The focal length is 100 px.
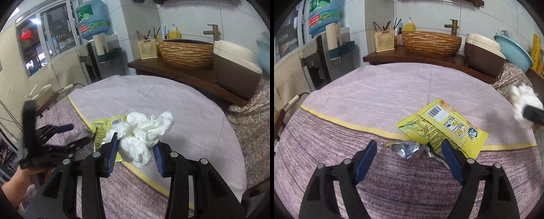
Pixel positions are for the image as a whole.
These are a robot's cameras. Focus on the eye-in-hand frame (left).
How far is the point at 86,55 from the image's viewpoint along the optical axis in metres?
0.71

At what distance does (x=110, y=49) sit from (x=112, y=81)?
0.47 meters

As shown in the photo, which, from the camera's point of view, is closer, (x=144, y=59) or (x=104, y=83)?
(x=104, y=83)

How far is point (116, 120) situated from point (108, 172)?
20.1cm

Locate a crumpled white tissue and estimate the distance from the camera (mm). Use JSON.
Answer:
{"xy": [143, 133], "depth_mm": 102}

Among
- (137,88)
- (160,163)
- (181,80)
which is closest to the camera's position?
(160,163)

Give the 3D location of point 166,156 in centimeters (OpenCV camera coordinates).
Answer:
(2.6, 3.9, 7.7)

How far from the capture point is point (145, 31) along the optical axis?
26.85 inches

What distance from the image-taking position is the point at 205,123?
0.663 ft

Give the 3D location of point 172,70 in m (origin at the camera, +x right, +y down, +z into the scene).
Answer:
(0.184, -0.189, 0.469)

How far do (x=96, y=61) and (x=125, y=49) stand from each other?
0.836ft

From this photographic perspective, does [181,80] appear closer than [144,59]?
Yes

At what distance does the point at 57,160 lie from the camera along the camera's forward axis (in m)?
0.12

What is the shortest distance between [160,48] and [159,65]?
10.9 cm

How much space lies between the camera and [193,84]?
15.49 inches

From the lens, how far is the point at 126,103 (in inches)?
12.48

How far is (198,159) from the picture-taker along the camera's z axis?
0.495ft

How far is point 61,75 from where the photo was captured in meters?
0.83
